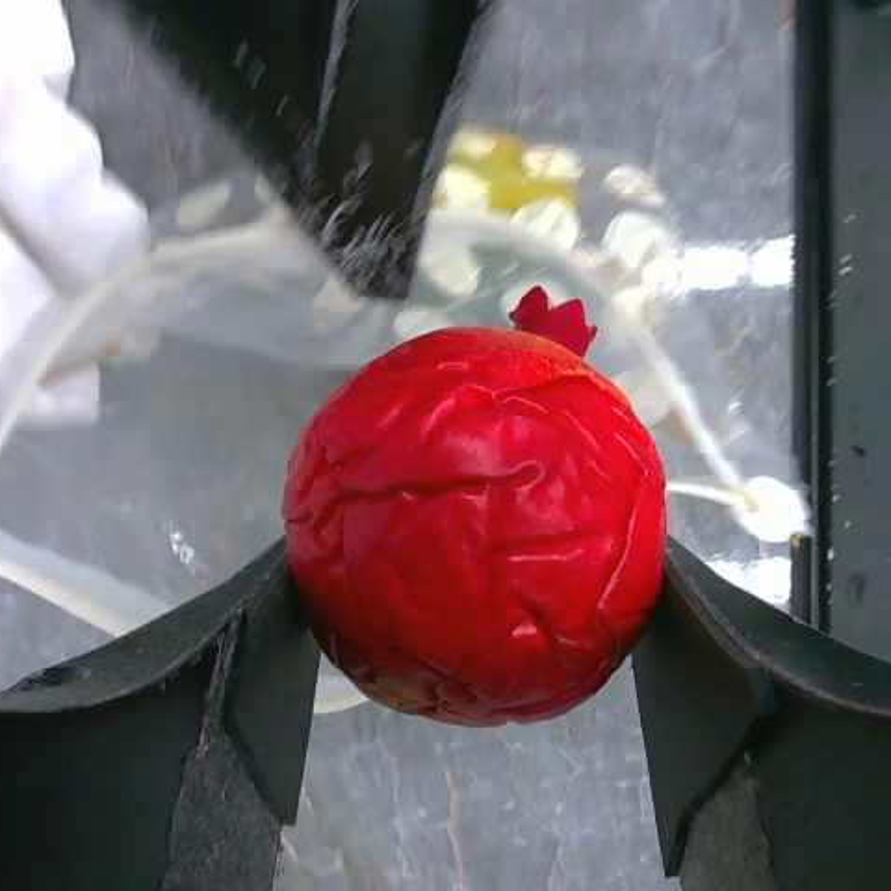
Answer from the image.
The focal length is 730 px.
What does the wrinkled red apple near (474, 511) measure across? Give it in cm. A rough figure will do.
6 cm

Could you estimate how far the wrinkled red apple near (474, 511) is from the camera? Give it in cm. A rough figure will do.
10 cm

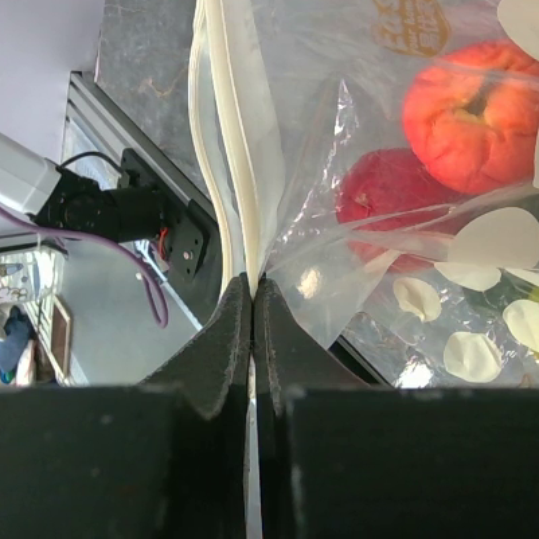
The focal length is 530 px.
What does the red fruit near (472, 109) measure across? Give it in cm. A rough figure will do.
6 cm

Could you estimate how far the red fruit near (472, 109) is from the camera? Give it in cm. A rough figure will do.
22 cm

